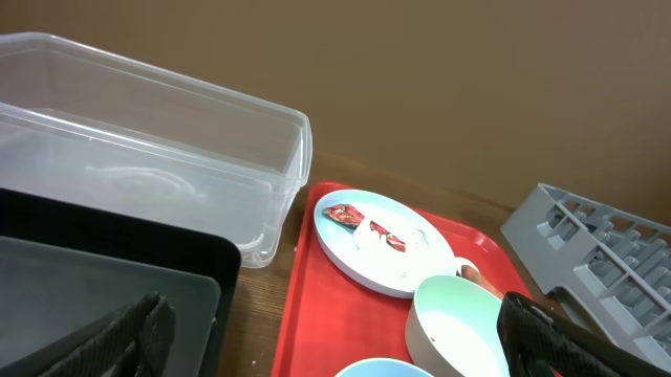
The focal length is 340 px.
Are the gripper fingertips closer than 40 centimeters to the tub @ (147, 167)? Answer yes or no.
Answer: Yes.
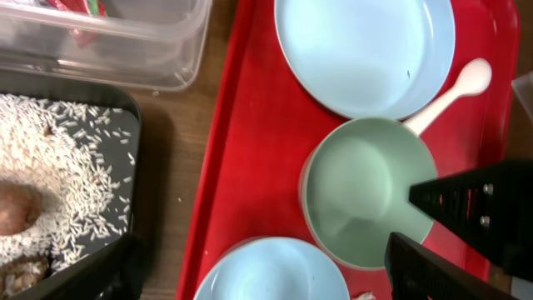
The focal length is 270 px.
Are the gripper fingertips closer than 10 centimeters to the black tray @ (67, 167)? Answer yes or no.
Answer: No.
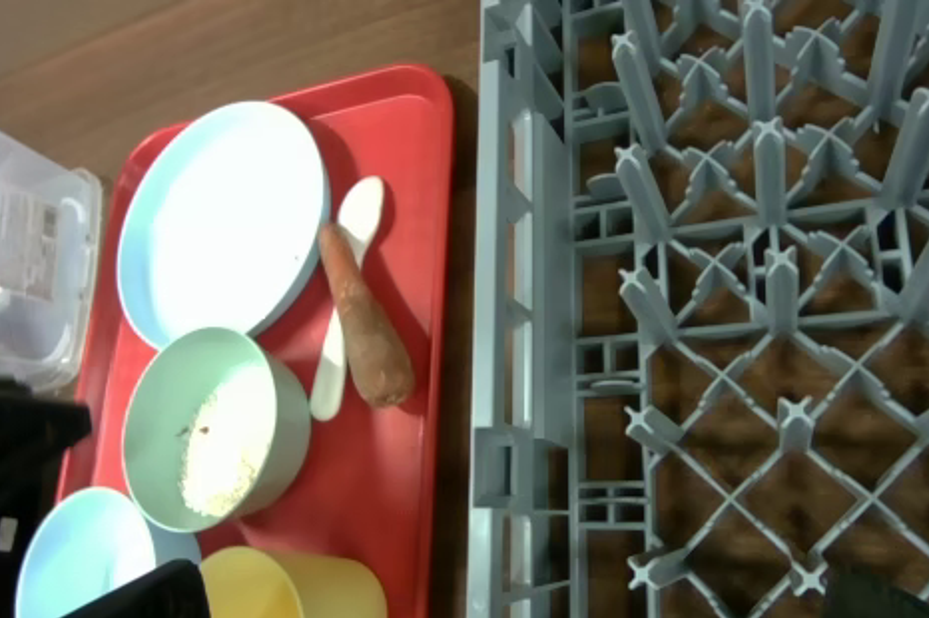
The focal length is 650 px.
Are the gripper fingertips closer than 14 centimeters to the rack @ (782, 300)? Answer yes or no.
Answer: No.
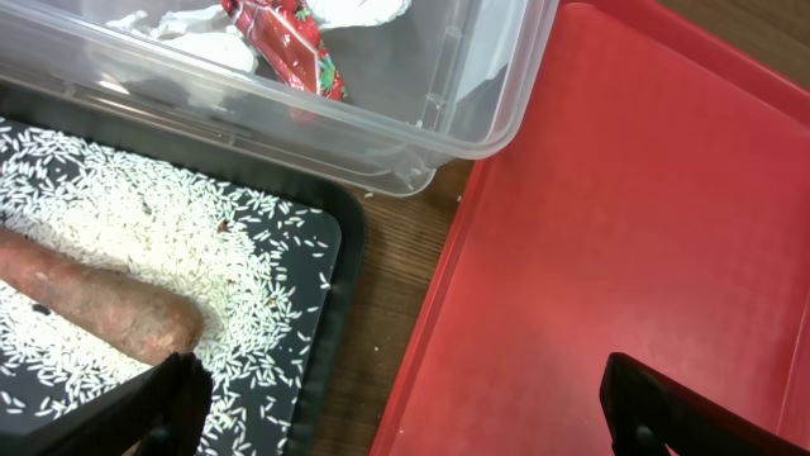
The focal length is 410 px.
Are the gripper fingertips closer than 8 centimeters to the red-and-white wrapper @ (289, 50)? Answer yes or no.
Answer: No.
